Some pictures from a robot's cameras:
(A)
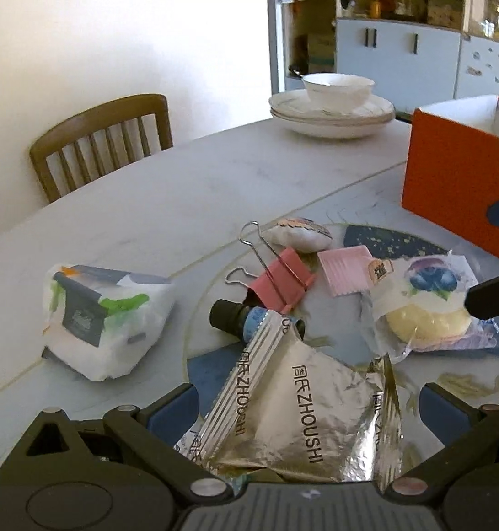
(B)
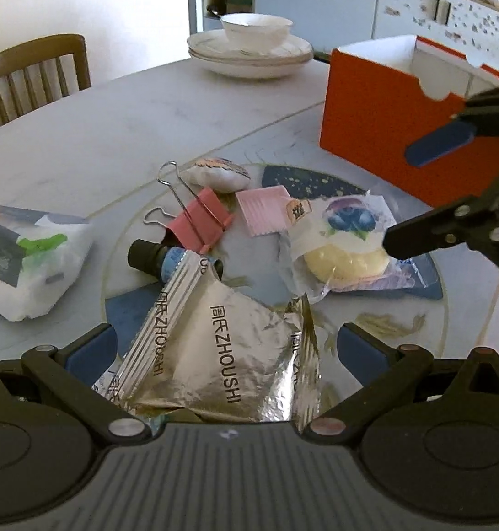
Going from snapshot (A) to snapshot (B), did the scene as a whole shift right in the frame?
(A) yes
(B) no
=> (B) no
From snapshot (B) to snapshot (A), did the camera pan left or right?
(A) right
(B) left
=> (B) left
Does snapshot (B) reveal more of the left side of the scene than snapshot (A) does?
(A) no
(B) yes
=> (A) no
